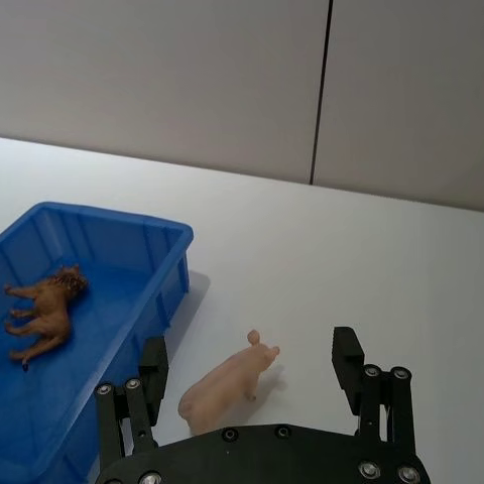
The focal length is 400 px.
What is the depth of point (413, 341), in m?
0.369
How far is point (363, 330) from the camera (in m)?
0.380
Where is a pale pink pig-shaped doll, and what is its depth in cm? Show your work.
Pixel: (232, 380)
Edge pixels: (188, 425), (271, 348)
Apparent size = √((271 - 188)² + (425 - 348)²) = 113 px
Actual size ≈ 8.3 cm
Depth = focal length × actual size / apparent size = 400 × 8.3 / 113 = 29.4 cm
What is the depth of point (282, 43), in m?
0.482
